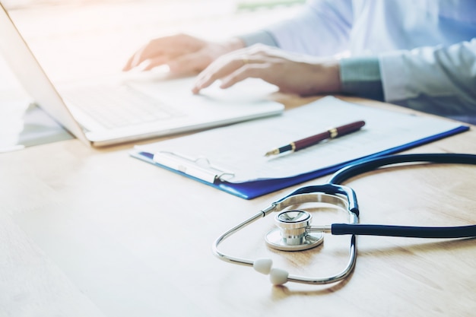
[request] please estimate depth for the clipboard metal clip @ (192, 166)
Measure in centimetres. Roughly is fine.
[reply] 100 cm
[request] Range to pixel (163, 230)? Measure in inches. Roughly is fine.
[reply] 34 in
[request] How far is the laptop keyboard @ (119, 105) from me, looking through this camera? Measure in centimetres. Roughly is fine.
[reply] 125 cm
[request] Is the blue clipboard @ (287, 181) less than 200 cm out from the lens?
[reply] yes
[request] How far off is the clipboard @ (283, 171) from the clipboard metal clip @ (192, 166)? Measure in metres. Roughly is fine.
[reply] 0.10 m
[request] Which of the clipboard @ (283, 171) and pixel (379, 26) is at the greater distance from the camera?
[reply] pixel (379, 26)
